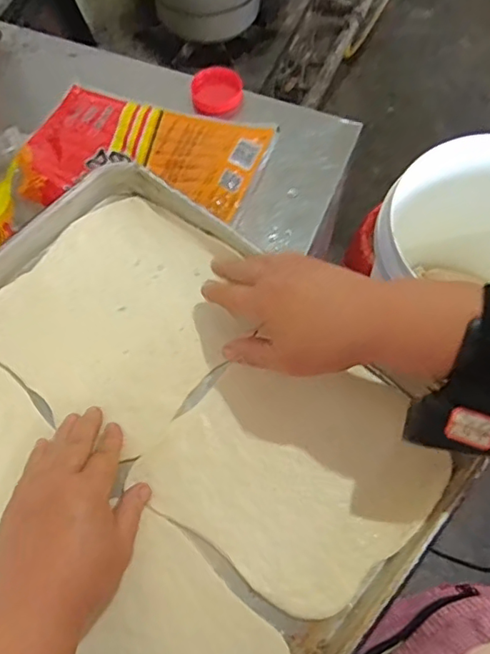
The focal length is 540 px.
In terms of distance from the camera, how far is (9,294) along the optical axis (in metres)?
0.462

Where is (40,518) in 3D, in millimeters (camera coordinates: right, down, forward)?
(-126, 118, 321)

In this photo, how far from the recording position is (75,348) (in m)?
0.440

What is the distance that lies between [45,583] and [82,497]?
0.183 feet

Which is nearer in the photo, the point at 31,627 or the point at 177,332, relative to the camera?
the point at 31,627

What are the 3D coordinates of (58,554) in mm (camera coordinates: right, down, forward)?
(-109, 133, 302)

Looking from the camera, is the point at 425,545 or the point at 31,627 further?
the point at 425,545

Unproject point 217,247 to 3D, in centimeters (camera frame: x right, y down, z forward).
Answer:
(-2.4, -6.6, 47.1)

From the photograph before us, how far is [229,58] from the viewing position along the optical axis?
1374 mm

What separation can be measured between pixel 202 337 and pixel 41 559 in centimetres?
20.7

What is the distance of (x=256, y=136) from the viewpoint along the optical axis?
63.8 centimetres

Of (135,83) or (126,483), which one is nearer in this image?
(126,483)

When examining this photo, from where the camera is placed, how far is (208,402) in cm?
41.8

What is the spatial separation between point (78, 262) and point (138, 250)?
0.176 ft

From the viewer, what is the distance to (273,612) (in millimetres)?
359

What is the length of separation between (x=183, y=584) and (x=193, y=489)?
0.213 ft

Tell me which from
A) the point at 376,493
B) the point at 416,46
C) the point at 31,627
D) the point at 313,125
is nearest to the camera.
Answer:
the point at 31,627

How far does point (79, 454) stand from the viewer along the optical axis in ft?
1.190

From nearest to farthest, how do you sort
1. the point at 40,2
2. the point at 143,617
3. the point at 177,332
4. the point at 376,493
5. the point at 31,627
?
the point at 31,627 < the point at 143,617 < the point at 376,493 < the point at 177,332 < the point at 40,2

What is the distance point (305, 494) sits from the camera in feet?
1.279

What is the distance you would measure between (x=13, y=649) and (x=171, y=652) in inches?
4.60

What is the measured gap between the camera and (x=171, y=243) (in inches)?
18.85
